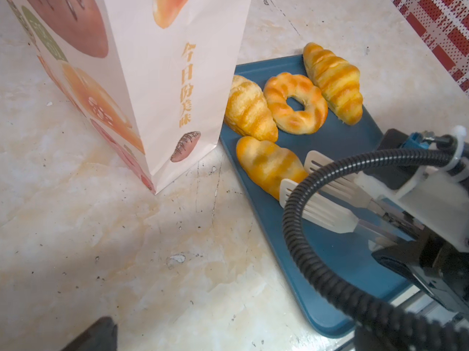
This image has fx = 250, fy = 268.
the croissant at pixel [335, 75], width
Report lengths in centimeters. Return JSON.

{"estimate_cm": 6.3}

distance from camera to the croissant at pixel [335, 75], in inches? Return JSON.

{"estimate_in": 15.2}

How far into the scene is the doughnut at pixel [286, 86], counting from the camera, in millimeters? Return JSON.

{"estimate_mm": 379}

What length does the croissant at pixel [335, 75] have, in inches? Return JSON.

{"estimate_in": 5.6}

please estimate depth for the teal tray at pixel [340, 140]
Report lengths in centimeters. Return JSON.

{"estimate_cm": 39.6}

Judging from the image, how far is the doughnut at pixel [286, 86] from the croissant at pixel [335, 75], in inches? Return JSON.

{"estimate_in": 3.2}

